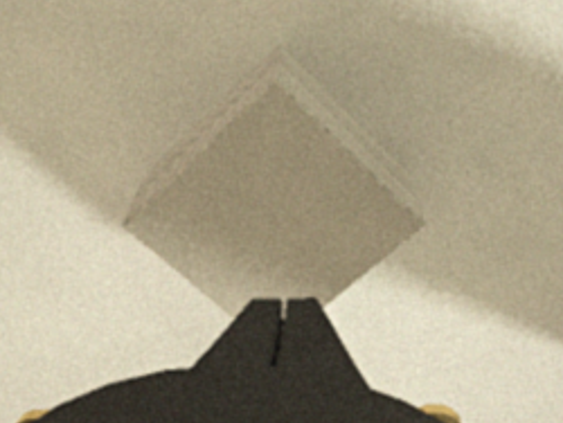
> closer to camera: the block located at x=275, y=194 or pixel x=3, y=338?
Of the block located at x=275, y=194 and pixel x=3, y=338, the lower depth value goes to the block located at x=275, y=194.
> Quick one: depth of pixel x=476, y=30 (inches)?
Measured from the camera, pixel x=476, y=30 is 6 inches away.
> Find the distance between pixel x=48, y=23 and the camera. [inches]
The distance from the camera to pixel x=48, y=23 is 6 inches.
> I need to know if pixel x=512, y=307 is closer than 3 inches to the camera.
No.
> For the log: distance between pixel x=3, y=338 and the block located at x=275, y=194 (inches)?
Straight-line distance, pixel x=3, y=338 to the block located at x=275, y=194: 3 inches.
